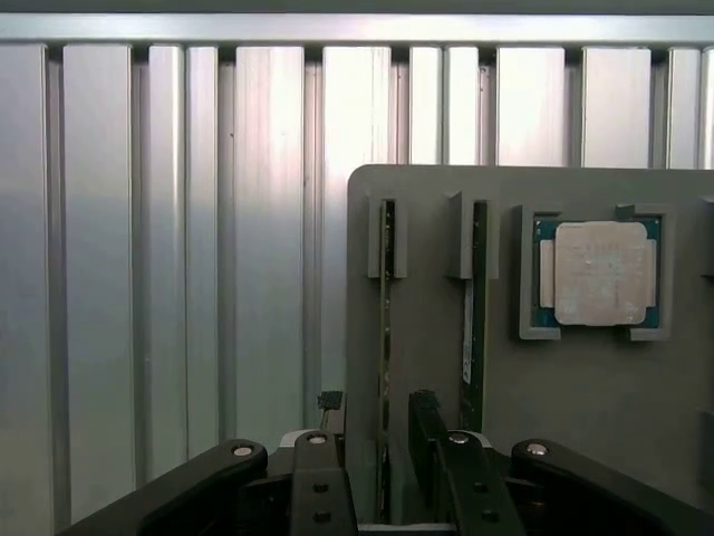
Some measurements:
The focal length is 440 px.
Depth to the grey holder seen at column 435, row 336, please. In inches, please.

7.7 in, roughly.

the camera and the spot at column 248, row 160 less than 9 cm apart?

nope

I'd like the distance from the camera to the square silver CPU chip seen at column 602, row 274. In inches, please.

I'd estimate 7.1 in.

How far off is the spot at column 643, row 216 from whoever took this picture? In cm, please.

Its depth is about 18.5 cm.

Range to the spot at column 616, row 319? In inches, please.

Roughly 7.1 in from the viewpoint.

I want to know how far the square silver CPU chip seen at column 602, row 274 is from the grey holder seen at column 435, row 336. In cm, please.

Straight line: 7.4 cm.

